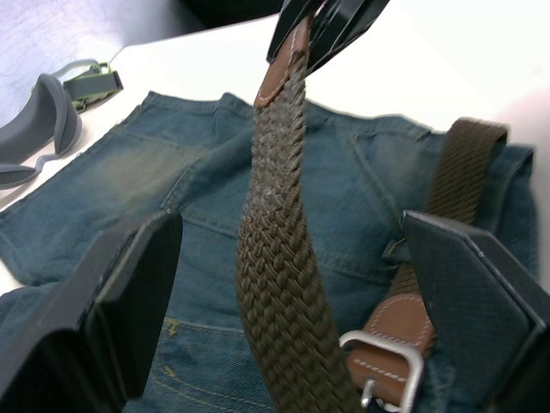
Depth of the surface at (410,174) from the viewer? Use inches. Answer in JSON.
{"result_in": 11}
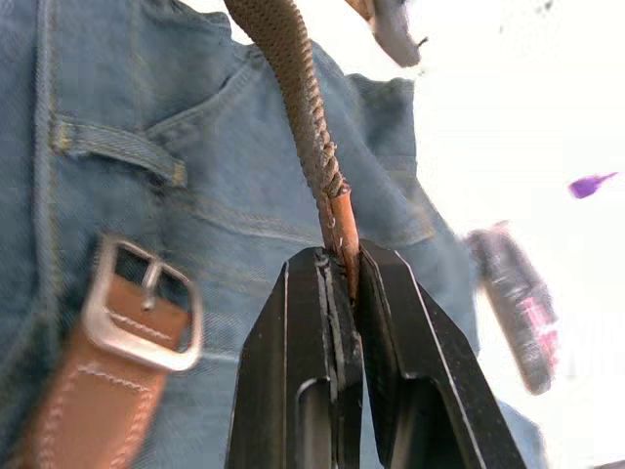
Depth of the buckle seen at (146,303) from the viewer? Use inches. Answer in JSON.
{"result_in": 5}
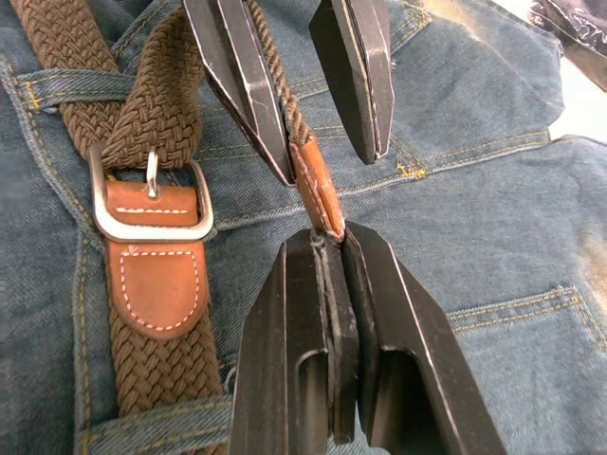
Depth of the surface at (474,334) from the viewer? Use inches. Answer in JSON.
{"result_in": 7}
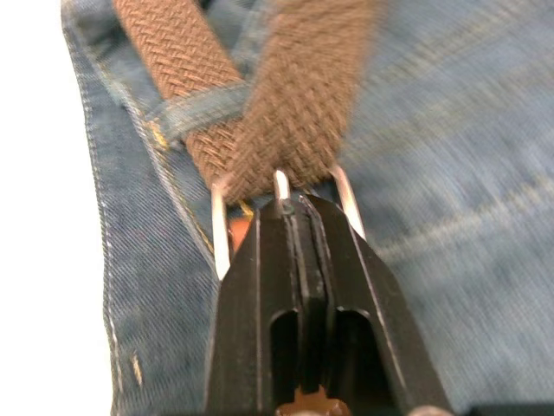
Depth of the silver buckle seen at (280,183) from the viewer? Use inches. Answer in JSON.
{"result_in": 3}
